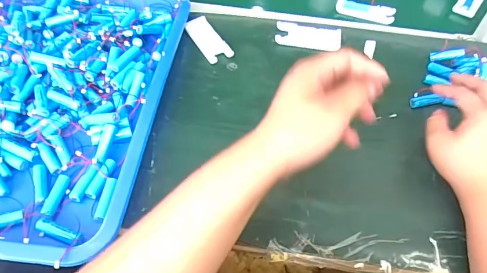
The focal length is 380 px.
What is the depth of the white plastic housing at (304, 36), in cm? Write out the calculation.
Edge pixels: (275, 34), (341, 43)
Physical size ≈ 10.8 cm
Size in pixels = √((341 − 275)² + (43 − 34)²) = 67 px
Depth = focal length × physical size ÷ size in pixels = 380 × 10.8 ÷ 67 = 61.3 cm
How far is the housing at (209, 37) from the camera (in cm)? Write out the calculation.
Edge pixels: (197, 17), (230, 57)
Physical size ≈ 8.4 cm
Size in pixels = √((230 − 197)² + (57 − 17)²) = 52 px
Depth = focal length × physical size ÷ size in pixels = 380 × 8.4 ÷ 52 = 61.4 cm
